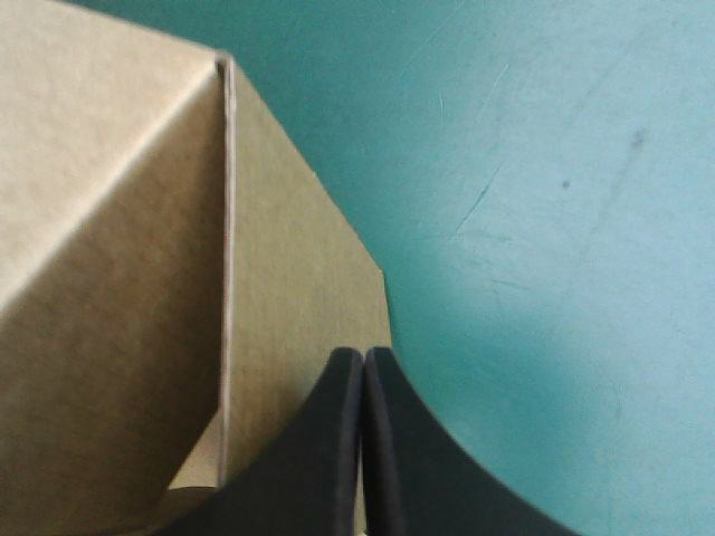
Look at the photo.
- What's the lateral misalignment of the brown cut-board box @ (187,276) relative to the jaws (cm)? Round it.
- 4 centimeters left.
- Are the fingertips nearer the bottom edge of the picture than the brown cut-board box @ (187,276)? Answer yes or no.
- Yes.
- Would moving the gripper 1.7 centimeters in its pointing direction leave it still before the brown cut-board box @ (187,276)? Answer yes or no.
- No.
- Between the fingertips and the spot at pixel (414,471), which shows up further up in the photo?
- The fingertips.
